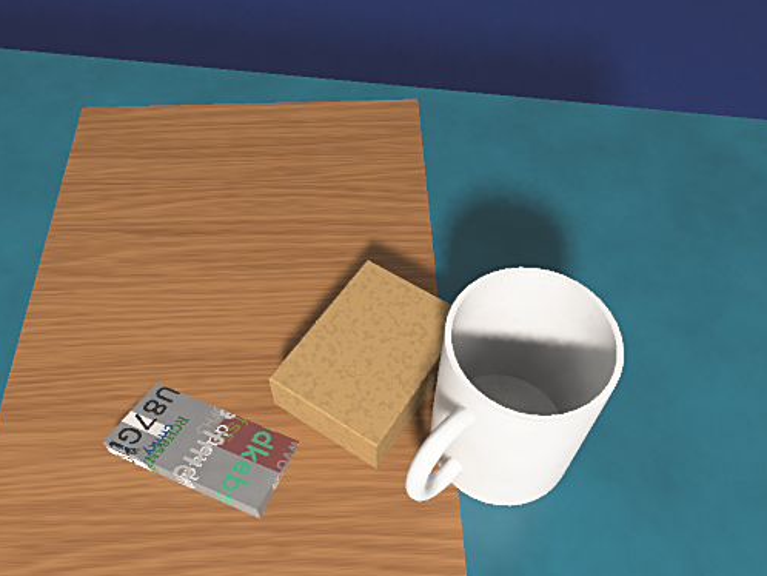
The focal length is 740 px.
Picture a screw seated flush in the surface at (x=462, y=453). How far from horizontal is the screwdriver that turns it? about 0 degrees
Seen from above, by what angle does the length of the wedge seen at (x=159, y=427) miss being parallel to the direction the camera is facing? about 68 degrees
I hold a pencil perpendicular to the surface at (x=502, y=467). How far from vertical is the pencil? about 90 degrees
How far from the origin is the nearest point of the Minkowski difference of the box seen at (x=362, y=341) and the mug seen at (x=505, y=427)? about 8 mm
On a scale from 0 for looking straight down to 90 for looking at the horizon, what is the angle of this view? about 34 degrees
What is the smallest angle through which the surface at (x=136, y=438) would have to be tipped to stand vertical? about 72 degrees
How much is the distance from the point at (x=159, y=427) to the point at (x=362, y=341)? about 127 mm
